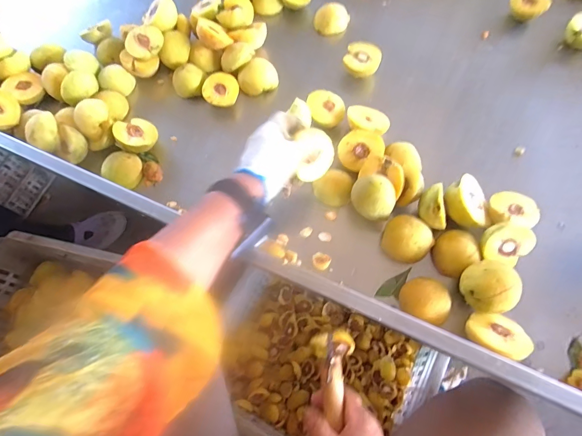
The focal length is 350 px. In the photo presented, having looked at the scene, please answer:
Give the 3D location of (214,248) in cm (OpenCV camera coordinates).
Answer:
(-7.7, 3.0, 35.0)

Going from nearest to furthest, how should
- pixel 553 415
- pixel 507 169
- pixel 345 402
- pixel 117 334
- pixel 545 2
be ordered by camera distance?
pixel 117 334, pixel 345 402, pixel 507 169, pixel 545 2, pixel 553 415

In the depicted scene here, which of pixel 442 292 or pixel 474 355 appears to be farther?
pixel 442 292

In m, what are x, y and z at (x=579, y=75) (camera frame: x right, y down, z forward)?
(0.505, -0.250, 0.609)

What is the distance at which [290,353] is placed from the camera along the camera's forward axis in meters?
0.618

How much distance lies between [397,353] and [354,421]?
1.218 ft

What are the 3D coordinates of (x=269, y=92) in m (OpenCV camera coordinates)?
(-0.039, -0.227, 0.631)

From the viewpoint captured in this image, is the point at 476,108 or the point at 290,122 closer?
the point at 290,122

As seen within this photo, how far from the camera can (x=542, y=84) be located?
60.1 cm

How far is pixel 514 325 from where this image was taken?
418mm

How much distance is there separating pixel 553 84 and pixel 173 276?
689 millimetres

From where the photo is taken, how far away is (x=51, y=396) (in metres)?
0.201

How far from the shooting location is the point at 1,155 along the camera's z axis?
0.846 metres

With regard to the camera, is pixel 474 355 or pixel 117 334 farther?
pixel 474 355

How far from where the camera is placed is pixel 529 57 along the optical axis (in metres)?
0.621

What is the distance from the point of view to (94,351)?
242mm

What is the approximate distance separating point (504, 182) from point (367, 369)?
391mm

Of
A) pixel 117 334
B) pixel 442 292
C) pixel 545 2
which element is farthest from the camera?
pixel 545 2

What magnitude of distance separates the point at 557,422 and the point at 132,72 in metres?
1.069

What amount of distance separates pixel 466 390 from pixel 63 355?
42.3 centimetres

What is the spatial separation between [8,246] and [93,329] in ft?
1.836

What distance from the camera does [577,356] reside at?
421 millimetres

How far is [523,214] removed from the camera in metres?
0.469
